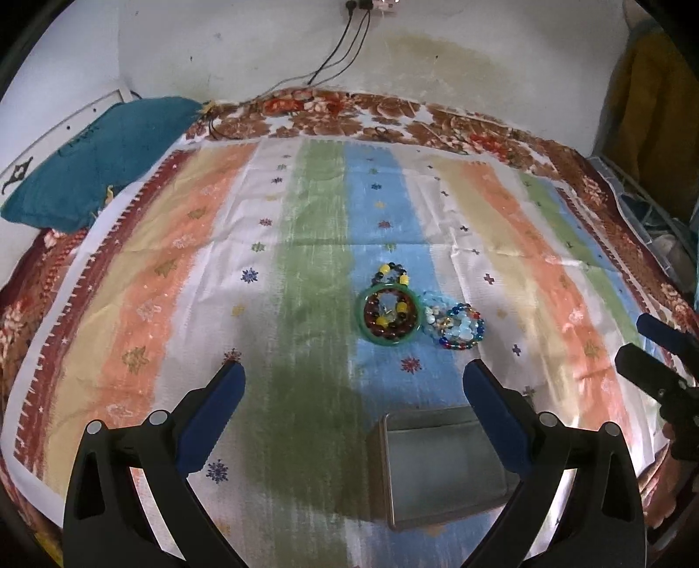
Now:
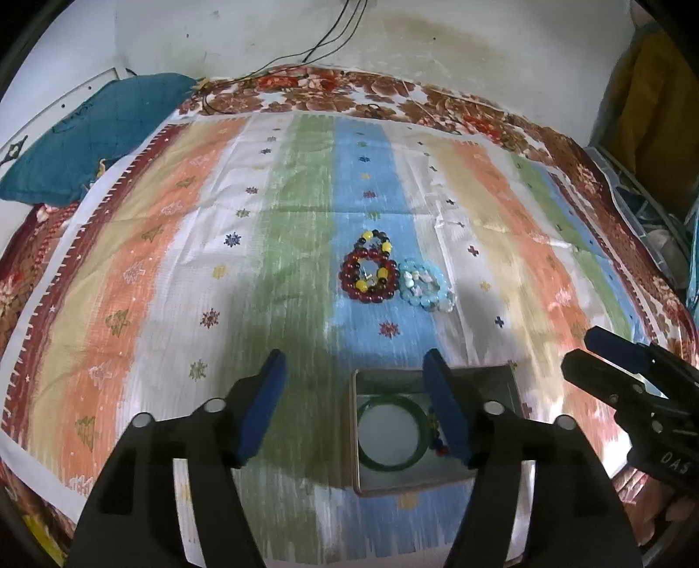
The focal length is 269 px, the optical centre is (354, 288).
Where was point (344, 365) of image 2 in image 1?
[369, 403]
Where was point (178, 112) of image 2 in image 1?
[185, 137]
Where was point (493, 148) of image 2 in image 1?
[501, 167]
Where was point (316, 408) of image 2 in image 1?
[344, 446]
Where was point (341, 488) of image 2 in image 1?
[371, 520]
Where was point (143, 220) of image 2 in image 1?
[156, 252]
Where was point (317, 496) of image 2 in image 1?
[348, 528]
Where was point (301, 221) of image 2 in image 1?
[317, 255]
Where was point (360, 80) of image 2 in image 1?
[366, 102]
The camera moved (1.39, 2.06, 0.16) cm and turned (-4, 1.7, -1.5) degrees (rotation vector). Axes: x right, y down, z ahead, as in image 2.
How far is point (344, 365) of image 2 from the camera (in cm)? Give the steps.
Match in image 1: (369, 403)
Lens distortion: too large to triangulate
Estimated depth ≈ 24.7 cm
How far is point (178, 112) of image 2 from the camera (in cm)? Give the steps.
Match in image 1: (185, 137)
Lens distortion: too large to triangulate
Estimated depth ≈ 54.6 cm
